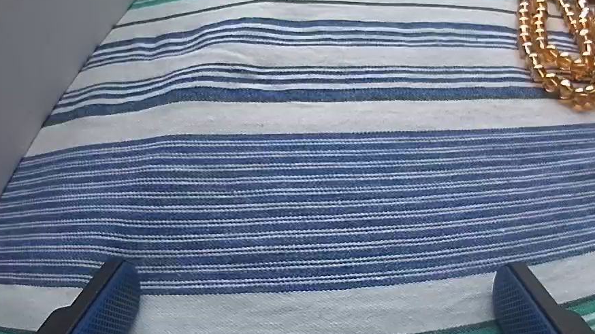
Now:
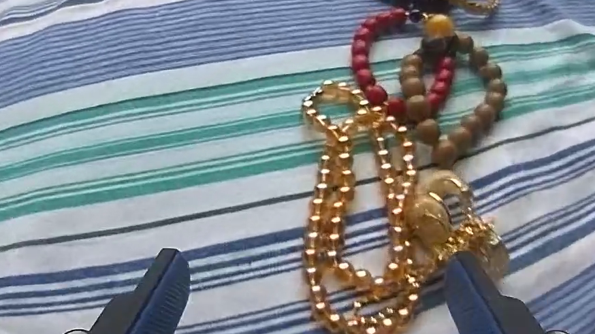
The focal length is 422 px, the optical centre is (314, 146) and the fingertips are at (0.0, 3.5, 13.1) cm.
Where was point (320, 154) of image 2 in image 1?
out of view
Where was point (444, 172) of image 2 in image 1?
out of view
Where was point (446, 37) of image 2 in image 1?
out of view
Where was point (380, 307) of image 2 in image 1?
[580, 85]
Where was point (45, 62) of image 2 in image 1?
out of view
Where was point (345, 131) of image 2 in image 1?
out of view
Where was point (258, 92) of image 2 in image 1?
out of view
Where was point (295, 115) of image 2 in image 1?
out of view
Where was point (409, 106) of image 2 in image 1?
out of view
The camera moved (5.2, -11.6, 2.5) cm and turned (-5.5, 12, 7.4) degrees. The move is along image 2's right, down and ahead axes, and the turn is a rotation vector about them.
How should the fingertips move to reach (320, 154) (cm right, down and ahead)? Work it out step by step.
Same point in image 1: out of view, so can't triangulate
Depth ≈ 18.0 cm
Right of the camera = (x - centre x) · depth / focal length = (320 - 314) · 18.0 / 422 = 0.3 cm
Down from the camera = (y - centre y) · depth / focal length = (154 - 146) · 18.0 / 422 = 0.3 cm
From the fingertips = (right, down, depth) - fingertips = (0.3, 0.3, 18.0) - (0.0, 3.5, 13.1) = (0.3, -3.2, 4.9) cm
Between the fingers? no
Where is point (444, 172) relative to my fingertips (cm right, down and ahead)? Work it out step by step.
Same point in image 1: out of view, so can't triangulate
Depth ≈ 16.8 cm
Right of the camera ≈ 5.4 cm
Down from the camera ≈ 1.1 cm
From the fingertips = (right, down, depth) - fingertips = (5.4, 1.1, 16.8) - (0.0, 3.5, 13.1) = (5.4, -2.4, 3.7) cm
Between the fingers? no
